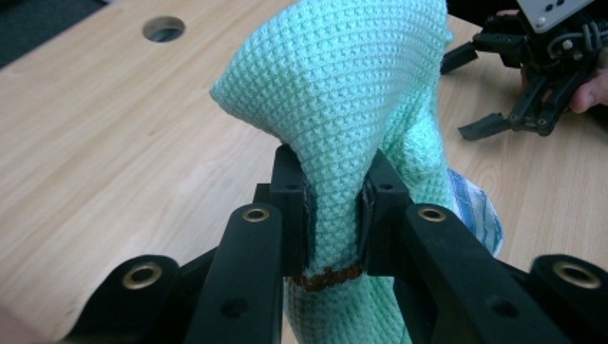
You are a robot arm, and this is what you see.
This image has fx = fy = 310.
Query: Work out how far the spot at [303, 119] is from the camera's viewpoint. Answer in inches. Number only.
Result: 3.4
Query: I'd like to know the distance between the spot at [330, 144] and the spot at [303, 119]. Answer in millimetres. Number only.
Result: 10
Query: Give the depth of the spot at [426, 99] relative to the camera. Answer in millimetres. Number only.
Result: 113
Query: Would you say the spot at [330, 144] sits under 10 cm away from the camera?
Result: Yes
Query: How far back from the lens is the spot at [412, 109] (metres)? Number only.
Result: 0.112
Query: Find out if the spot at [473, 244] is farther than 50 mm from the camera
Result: Yes
